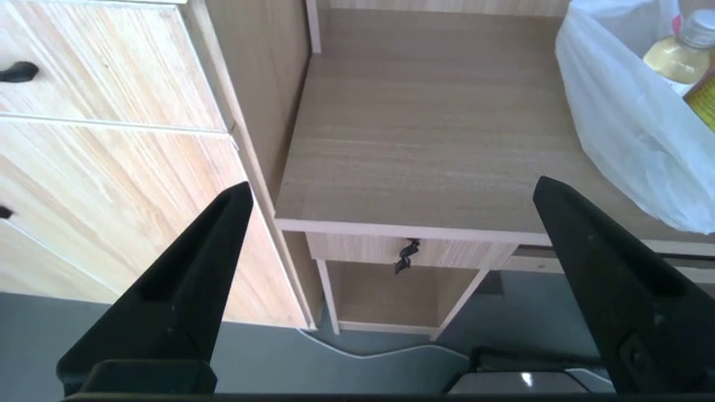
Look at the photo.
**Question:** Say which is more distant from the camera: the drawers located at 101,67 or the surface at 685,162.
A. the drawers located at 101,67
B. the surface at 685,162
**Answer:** B

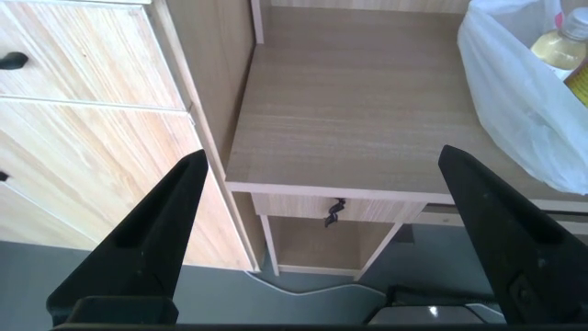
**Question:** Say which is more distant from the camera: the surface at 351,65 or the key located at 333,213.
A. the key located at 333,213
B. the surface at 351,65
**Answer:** B

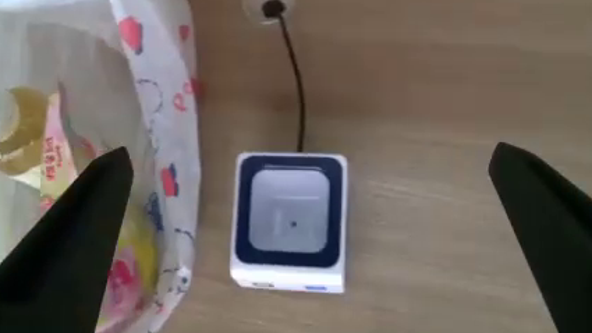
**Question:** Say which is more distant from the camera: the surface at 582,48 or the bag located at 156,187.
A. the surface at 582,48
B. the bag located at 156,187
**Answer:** A

